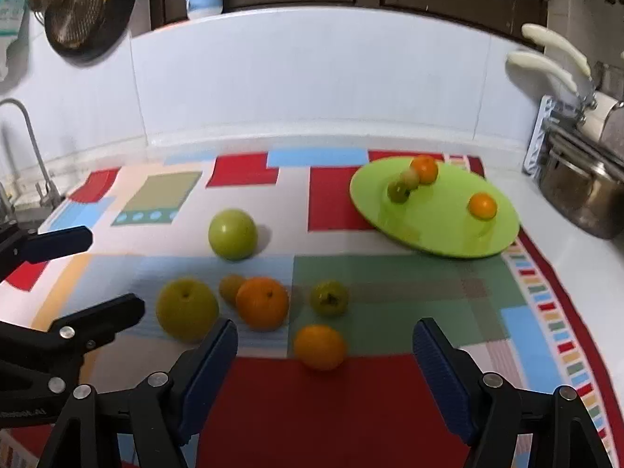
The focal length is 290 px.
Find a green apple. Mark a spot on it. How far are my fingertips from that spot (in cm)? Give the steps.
Where the fingertips would meet: at (327, 320), depth ~ 12.9 cm
Green apple: at (233, 235), depth ~ 25.2 cm
Forward = object depth - fingertip depth = 25.2 - 12.9 = 12.3 cm
Right of the fingertips ~ -8.4 cm
Down from the fingertips ~ -4.2 cm
Distance = sqrt(forward**2 + right**2 + down**2) = sqrt(12.3**2 + (-8.4)**2 + (-4.2)**2) = 15.5 cm
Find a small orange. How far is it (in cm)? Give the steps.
Location: (262, 300)
Opposite edges: (262, 277), (262, 331)
Size in the image = 331 - 277 = 54 px
Actual size ~ 4.0 cm
Distance from the camera = focal length * actual size / size in the image = 290 * 4.0 / 54 = 21.5 cm
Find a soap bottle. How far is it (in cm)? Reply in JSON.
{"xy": [204, 6], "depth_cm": 30.3}
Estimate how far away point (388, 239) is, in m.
0.299
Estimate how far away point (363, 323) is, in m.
0.220
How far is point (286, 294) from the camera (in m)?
0.209
